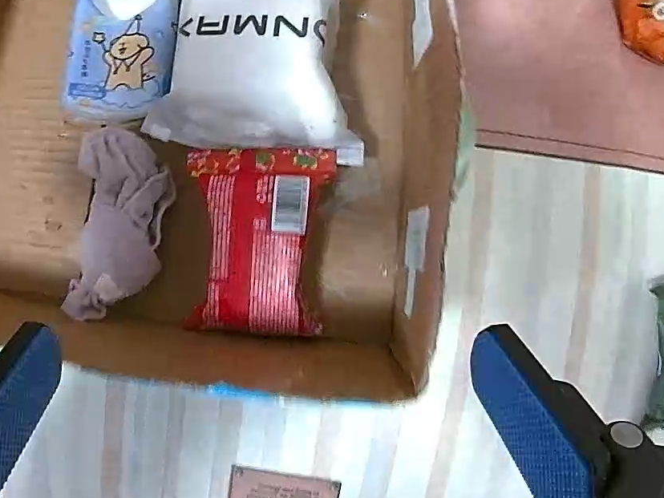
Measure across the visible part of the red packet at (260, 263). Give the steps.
Real size ≈ 10.5 cm
Opposite edges: (259, 334), (262, 149)
Size in the image = √((262 - 259)² + (334 - 149)²) = 185 px
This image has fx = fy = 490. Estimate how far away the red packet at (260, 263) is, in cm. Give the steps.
Depth = focal length · real size / size in the image = 490 · 10.5 / 185 = 27.8 cm
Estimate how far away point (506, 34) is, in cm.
30.8
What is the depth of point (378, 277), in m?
0.29
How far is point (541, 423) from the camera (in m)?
0.07
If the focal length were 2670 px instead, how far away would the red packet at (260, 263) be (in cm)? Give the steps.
Depth = focal length · real size / size in the image = 2670 · 10.5 / 185 = 151.5 cm
